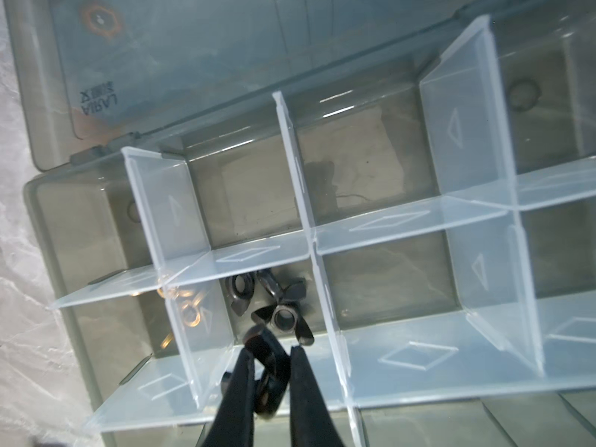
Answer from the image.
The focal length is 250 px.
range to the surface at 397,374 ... 12.3 cm
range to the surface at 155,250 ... 11.1 cm
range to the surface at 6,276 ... 18.9 cm
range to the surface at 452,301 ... 16.0 cm
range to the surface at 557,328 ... 13.1 cm
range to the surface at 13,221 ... 18.1 cm
